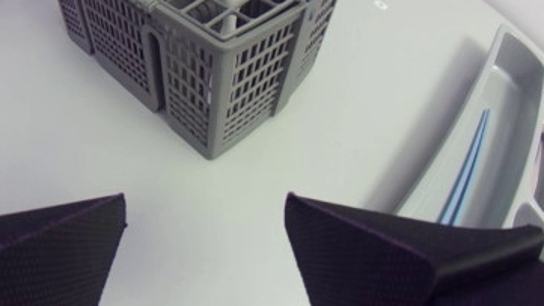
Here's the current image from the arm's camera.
<question>how much deeper in the frame is point (169, 171) than point (300, 14)</question>
<answer>6.1 cm</answer>
<question>In this picture, how far from the camera is point (89, 68)?</question>
<answer>27.6 cm</answer>
<question>What is the depth value of the basket at pixel (192, 26)?</question>
<answer>15.5 cm</answer>
<question>Say the depth of point (372, 12).</question>
<answer>39.9 cm</answer>
